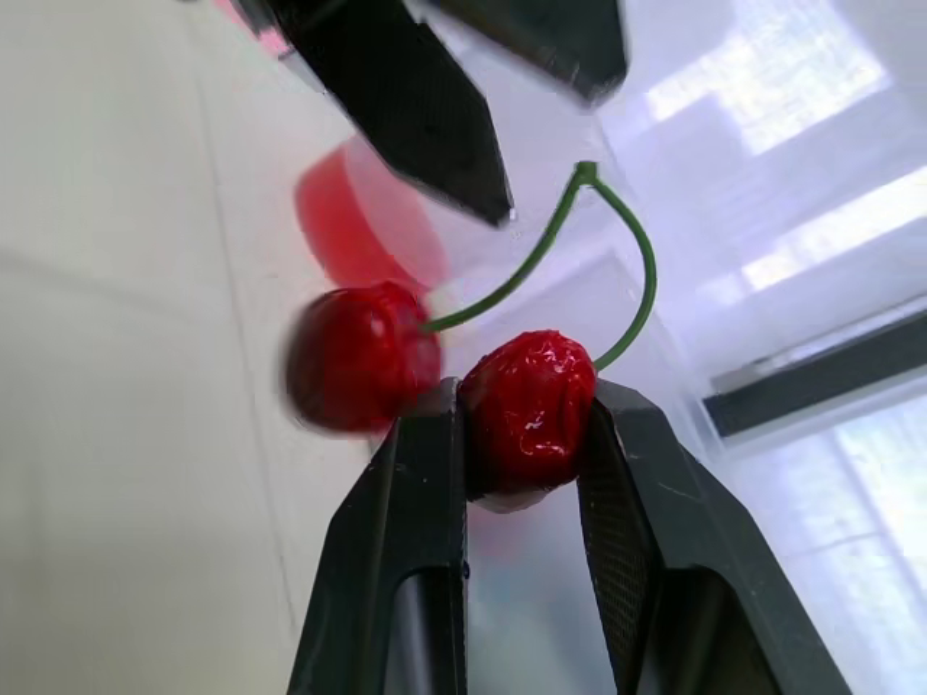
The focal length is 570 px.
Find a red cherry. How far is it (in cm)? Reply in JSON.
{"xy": [362, 358], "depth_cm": 9.1}
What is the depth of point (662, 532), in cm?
6.1
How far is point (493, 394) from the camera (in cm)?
8.4
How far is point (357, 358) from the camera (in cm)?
9.1
